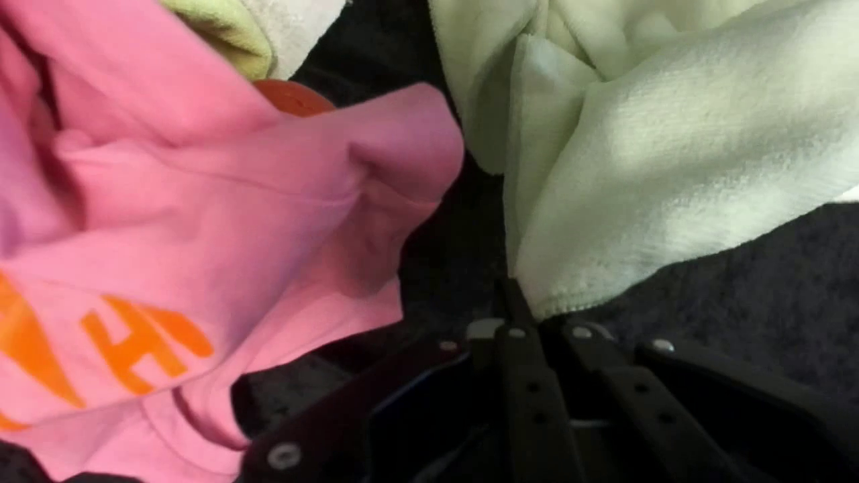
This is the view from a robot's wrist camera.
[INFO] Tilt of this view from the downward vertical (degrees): 17
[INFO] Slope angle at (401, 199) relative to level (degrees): 44
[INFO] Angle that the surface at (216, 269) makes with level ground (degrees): 18
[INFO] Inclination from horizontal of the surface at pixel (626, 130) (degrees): 31
